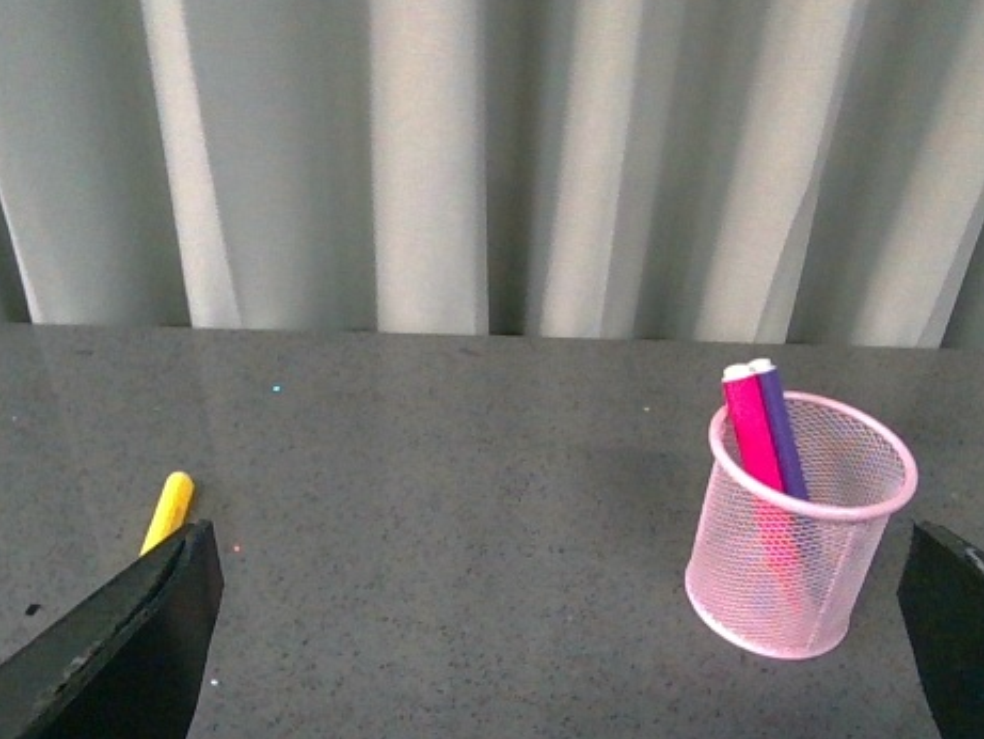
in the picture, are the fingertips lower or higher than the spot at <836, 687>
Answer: higher
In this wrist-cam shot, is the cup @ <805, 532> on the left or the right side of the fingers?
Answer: right
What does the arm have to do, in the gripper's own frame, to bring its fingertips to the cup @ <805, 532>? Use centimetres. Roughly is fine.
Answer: 13 right / 17 down / 20 forward
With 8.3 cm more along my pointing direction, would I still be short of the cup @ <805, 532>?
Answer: yep
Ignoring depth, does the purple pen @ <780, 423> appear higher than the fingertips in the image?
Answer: yep
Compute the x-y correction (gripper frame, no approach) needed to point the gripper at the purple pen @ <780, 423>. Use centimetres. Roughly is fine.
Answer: 13 right / 14 down
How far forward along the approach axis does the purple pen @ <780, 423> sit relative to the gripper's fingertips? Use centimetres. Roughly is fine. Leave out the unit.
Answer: 24
